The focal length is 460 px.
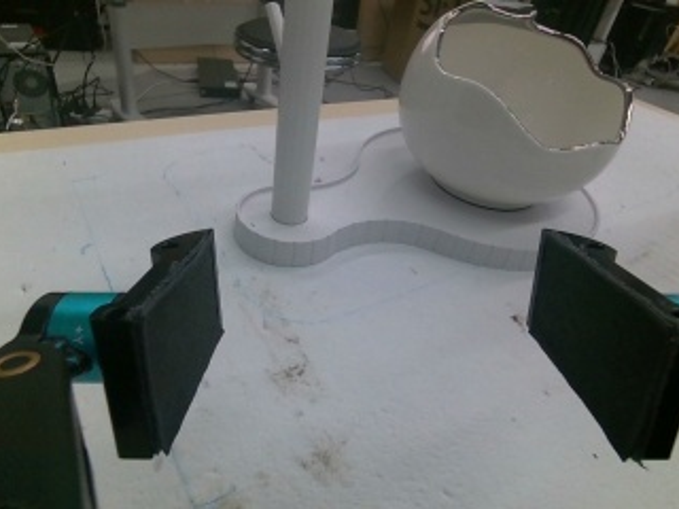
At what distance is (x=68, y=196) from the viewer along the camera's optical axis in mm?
262

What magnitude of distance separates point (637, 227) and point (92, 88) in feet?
6.434

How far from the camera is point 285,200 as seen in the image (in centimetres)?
24.1

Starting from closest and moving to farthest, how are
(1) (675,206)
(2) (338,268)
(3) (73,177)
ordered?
1. (2) (338,268)
2. (3) (73,177)
3. (1) (675,206)

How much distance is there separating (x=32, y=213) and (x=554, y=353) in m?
0.260

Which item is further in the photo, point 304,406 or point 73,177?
point 73,177

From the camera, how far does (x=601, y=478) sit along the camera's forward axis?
0.172 m

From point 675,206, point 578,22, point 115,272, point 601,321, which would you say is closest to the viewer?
point 601,321

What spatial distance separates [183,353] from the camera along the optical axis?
3.31 inches

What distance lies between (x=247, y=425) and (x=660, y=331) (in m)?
0.138

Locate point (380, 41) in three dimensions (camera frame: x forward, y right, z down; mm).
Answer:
(2748, 247, -1275)

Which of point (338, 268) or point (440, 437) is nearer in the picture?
point (440, 437)

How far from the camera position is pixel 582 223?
30.1 centimetres

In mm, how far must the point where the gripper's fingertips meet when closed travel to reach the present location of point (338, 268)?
133

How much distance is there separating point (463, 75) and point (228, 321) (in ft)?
0.733

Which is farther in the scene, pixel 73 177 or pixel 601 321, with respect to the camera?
pixel 73 177

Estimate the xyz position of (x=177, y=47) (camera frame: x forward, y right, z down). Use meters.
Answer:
(2.212, -0.786, -1.002)

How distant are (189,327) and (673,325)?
79 mm

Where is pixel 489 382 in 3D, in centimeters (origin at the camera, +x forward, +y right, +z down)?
(20.0, 6.5, 5.6)

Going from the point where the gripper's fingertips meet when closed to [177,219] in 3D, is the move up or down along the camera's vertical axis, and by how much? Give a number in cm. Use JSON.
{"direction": "up", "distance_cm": 2.7}

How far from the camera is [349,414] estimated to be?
0.177 m

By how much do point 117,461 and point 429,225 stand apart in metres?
0.191

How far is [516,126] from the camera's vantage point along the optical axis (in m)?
0.231

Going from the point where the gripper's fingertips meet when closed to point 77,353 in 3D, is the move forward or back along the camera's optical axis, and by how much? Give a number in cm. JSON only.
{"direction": "back", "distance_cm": 4.1}

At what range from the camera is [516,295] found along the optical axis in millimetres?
251

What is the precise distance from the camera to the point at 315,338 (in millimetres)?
206

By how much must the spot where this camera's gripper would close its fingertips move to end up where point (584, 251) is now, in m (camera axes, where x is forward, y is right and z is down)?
(-0.022, 0.040, -0.008)
